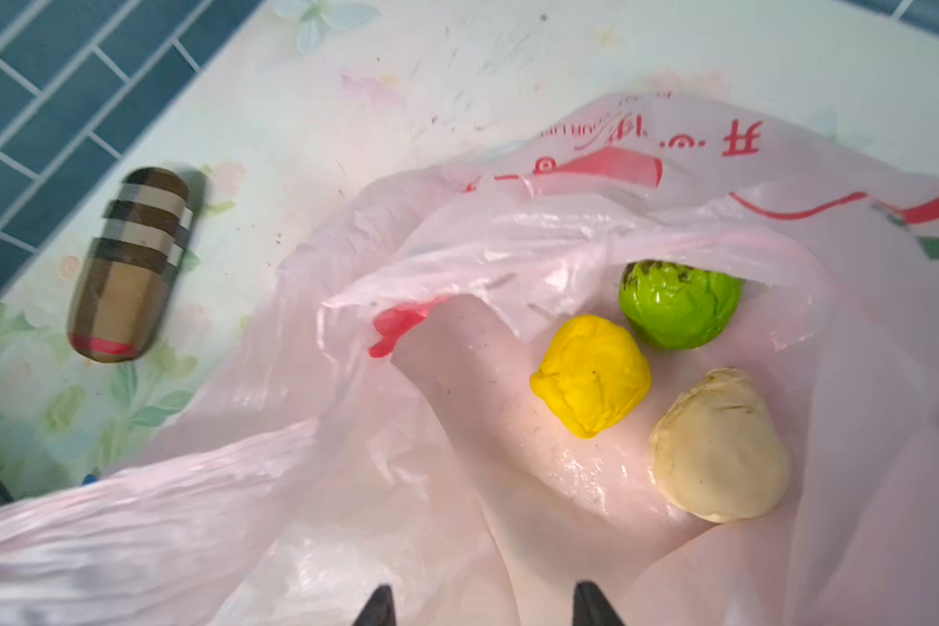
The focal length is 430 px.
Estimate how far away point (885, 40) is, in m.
0.36
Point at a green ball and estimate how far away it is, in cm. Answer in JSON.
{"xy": [679, 304], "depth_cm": 24.3}
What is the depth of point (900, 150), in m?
0.33
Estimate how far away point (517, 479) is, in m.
0.30
